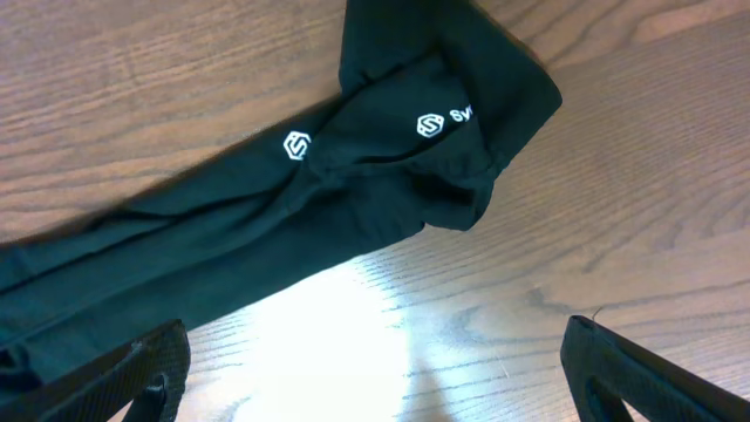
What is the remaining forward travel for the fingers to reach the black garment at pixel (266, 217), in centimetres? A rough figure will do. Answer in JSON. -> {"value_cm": 21}
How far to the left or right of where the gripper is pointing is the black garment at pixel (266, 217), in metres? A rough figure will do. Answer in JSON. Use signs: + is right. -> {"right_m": -0.09}
